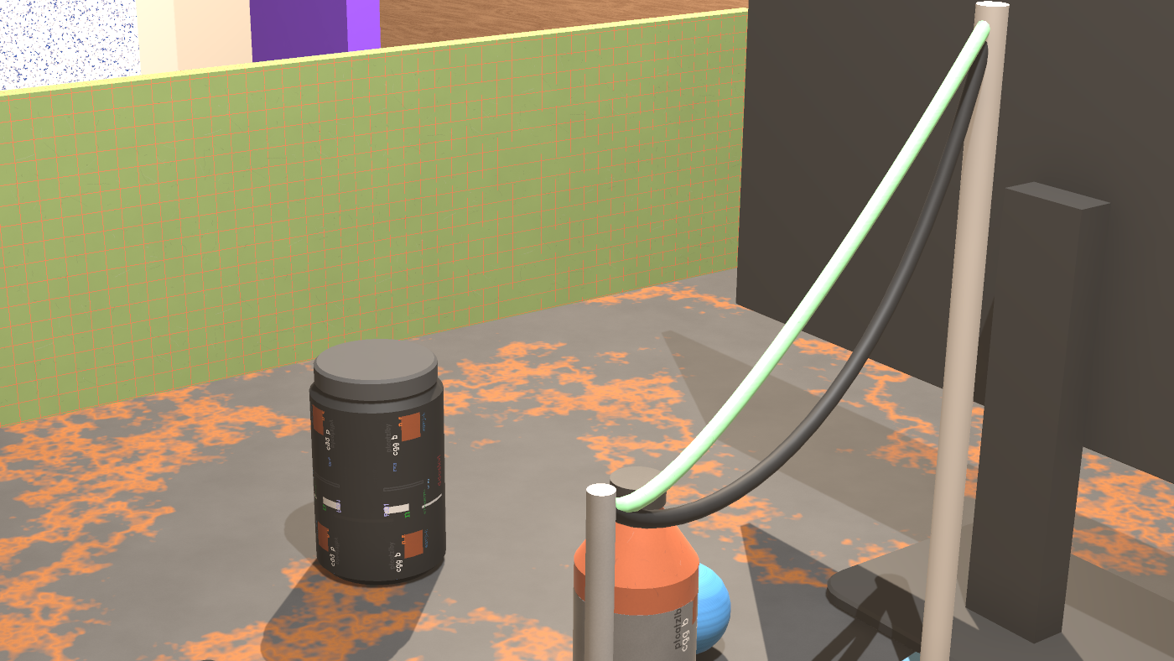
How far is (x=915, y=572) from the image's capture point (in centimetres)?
114.3

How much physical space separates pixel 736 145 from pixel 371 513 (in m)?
0.854

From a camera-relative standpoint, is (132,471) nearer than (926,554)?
No

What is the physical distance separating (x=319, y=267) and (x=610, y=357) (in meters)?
0.283

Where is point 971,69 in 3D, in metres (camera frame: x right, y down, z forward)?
(0.191, -0.130, 0.877)

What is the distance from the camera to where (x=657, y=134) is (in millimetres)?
1789

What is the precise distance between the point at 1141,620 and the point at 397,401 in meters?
0.480

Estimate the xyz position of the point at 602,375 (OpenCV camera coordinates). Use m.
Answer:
(0.013, 0.038, 1.498)

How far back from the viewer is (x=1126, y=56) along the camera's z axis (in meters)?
0.956

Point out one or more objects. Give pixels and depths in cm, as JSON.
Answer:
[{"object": "bottle", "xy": [646, 585], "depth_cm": 91.1}]

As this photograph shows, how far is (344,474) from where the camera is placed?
111.1cm

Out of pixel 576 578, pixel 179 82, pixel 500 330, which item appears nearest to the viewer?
pixel 576 578

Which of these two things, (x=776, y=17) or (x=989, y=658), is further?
(x=776, y=17)

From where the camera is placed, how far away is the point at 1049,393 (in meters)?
1.011

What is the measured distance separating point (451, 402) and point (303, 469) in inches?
6.64

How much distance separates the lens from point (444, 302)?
1.694 metres

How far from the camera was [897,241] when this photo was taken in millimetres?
1125

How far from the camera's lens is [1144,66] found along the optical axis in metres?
0.948
